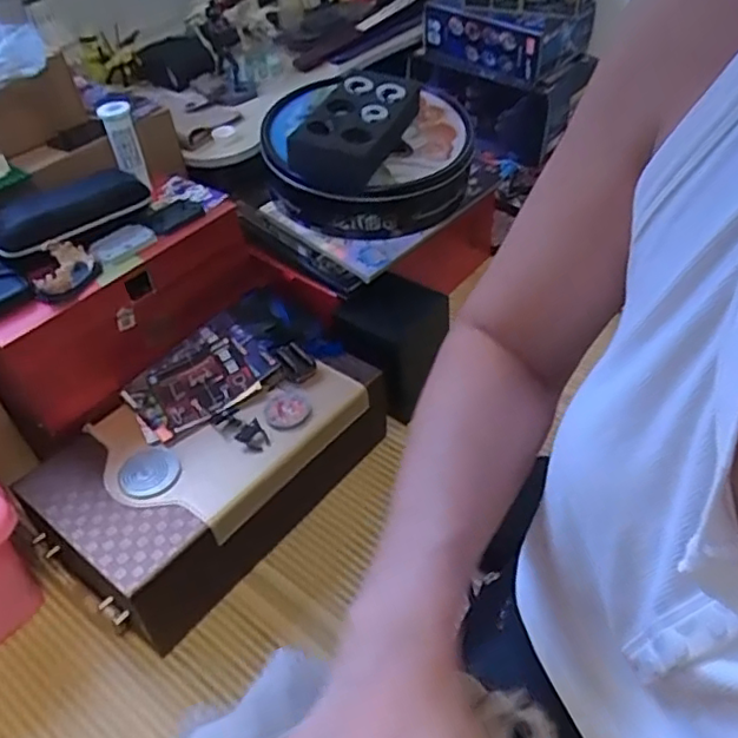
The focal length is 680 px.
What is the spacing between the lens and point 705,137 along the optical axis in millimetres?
247

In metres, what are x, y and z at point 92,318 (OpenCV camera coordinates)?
(-0.273, -0.050, 0.672)

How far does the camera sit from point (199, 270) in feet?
2.490

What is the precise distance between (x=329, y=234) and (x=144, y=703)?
0.516 metres

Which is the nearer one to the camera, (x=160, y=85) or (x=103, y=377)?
(x=103, y=377)

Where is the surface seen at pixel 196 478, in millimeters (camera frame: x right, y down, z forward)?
(-166, 105, 655)

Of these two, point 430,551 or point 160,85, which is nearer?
point 430,551

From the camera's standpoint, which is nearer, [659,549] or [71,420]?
[659,549]

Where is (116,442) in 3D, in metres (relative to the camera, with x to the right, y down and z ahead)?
(-0.255, 0.074, 0.685)

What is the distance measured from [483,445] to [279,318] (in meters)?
0.454

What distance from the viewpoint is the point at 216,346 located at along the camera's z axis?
734mm

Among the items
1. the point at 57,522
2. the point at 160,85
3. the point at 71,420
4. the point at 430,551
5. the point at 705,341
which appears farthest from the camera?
the point at 160,85

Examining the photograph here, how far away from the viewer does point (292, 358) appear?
743mm

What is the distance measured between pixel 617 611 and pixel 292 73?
34.87 inches

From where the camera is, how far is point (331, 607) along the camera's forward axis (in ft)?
2.255

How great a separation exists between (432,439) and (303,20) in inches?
35.97

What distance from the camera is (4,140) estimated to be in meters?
0.781

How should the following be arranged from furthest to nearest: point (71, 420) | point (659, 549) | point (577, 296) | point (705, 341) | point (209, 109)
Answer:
point (209, 109)
point (71, 420)
point (577, 296)
point (659, 549)
point (705, 341)

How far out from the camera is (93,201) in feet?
2.282

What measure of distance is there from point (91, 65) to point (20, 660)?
0.789 metres

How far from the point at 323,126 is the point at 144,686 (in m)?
0.594

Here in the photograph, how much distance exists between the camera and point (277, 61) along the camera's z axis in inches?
39.07

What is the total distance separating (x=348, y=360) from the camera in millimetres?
754
